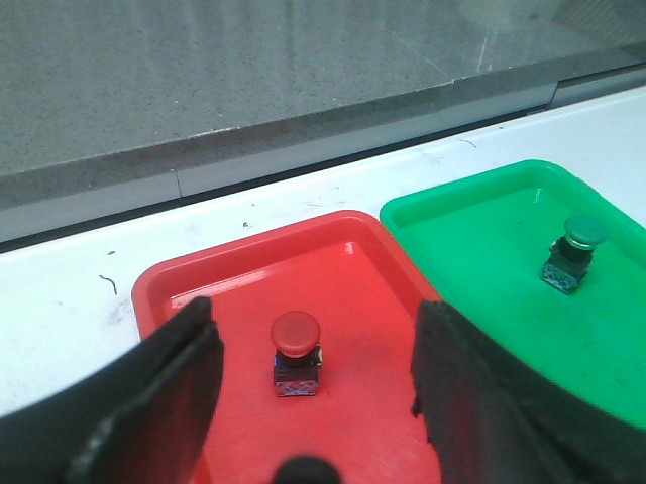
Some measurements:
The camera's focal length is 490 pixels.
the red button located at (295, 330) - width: 36 millimeters.
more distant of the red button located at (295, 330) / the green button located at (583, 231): The green button.
